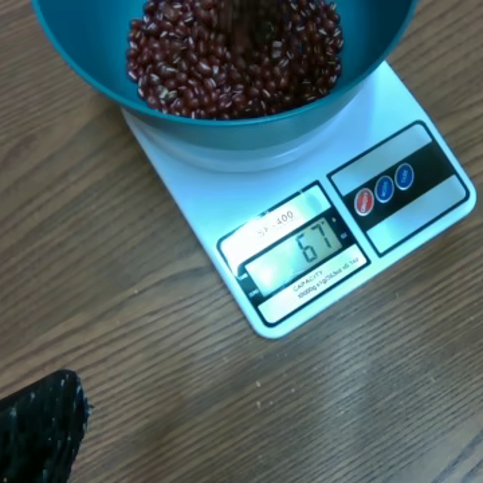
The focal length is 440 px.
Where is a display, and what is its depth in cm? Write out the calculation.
Location: (311, 246)
Endpoints: (254, 281), (331, 232)
Apparent size = √((331 − 254)² + (281 − 232)²) = 91 px
True size ≈ 5.0 cm
Distance = focal length × true size / apparent size = 440 × 5.0 / 91 = 24.2 cm
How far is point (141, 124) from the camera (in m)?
0.241
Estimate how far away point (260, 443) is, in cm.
23.4
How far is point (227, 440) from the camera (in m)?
0.233
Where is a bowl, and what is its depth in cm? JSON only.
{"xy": [85, 24], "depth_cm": 20.4}
